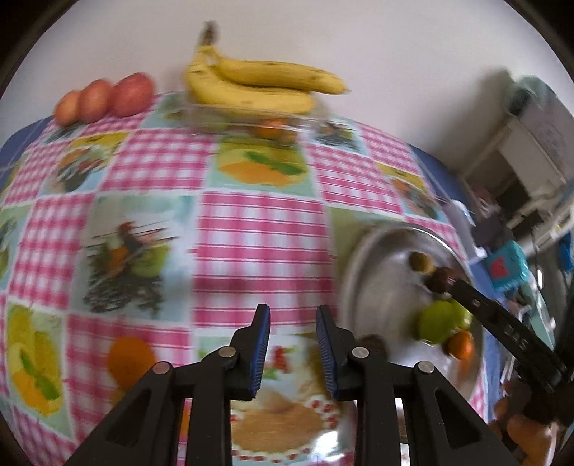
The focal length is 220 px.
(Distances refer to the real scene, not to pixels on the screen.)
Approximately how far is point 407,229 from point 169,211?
0.24 m

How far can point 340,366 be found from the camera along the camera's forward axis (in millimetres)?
69

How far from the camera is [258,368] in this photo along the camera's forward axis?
0.232ft

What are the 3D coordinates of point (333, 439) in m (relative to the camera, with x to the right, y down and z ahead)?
(0.036, 0.157, 0.132)

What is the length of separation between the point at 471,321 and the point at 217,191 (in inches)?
13.72

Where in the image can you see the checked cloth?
(262, 229)

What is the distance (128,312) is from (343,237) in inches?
8.28

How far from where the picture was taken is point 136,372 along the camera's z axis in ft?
0.32

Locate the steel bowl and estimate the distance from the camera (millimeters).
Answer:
(362, 258), 181 millimeters

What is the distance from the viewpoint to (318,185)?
0.793 ft

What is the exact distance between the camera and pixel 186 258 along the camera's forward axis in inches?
6.58

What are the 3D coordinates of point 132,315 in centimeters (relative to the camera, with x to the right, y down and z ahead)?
(-12.4, 5.0, 13.5)

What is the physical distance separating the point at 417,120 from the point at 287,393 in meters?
0.55

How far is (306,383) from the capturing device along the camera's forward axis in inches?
6.00

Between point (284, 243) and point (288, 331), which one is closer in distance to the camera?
point (288, 331)

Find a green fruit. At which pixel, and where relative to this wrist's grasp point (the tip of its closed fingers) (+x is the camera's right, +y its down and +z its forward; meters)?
(438, 321), offset (0.150, 0.036, 0.049)

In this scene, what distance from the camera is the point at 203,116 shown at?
0.672ft

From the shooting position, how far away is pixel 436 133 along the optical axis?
0.39 m

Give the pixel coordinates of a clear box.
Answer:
(251, 120)

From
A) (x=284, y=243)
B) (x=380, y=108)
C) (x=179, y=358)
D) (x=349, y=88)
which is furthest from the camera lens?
(x=380, y=108)

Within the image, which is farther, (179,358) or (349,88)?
(349,88)
